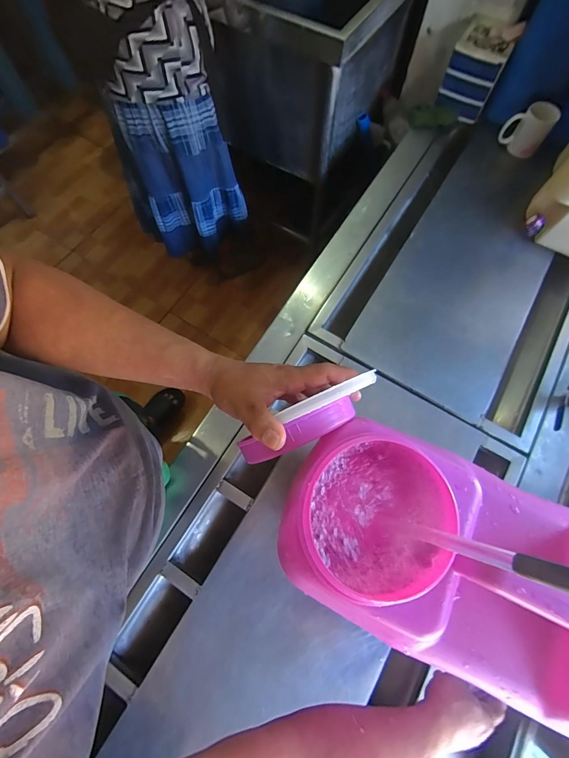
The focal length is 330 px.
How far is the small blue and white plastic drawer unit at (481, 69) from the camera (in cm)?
90.3
